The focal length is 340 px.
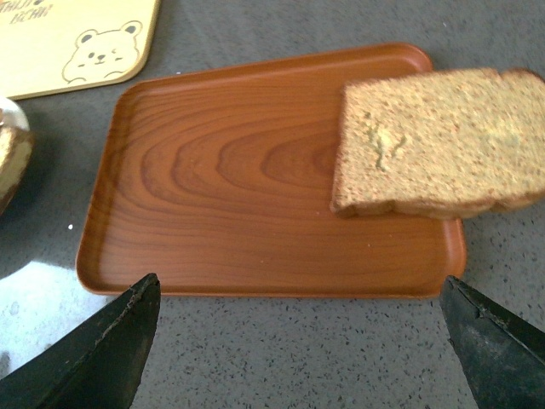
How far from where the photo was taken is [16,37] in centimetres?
46.3

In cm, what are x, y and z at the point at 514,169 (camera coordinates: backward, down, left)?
(-20.8, -2.4, -15.0)

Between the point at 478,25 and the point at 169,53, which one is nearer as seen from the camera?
the point at 478,25

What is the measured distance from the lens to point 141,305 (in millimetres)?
86

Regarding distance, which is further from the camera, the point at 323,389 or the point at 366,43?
the point at 366,43

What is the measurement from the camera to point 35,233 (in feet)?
1.077

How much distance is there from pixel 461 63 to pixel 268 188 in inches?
7.79

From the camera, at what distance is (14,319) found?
0.977ft

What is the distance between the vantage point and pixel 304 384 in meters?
0.225

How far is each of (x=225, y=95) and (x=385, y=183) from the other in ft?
0.604

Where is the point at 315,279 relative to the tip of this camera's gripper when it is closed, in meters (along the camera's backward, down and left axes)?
(-0.147, 0.029, -0.023)

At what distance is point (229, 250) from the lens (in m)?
0.271

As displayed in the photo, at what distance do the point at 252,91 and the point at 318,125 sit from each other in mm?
78

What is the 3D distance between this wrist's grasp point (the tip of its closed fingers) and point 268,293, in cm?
15.4

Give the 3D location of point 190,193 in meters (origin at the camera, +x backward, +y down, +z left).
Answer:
(-0.299, -0.013, 0.072)

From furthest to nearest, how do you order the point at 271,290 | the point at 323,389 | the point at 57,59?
the point at 57,59, the point at 271,290, the point at 323,389

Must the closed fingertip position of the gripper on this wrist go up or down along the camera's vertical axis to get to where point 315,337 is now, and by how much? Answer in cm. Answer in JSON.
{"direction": "down", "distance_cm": 6.7}

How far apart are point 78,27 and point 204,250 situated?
37.2 centimetres

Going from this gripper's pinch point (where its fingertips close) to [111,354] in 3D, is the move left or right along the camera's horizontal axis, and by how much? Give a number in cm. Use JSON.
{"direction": "left", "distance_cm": 4.3}

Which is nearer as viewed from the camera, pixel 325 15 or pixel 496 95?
pixel 496 95

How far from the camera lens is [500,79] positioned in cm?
23.0

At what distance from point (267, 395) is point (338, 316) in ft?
0.235

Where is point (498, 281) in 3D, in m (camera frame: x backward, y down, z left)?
(-0.222, 0.048, -0.149)

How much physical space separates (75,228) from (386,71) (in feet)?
1.055

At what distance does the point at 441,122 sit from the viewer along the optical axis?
235 mm

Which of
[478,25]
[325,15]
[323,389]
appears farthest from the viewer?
[325,15]

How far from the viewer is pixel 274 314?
0.808ft
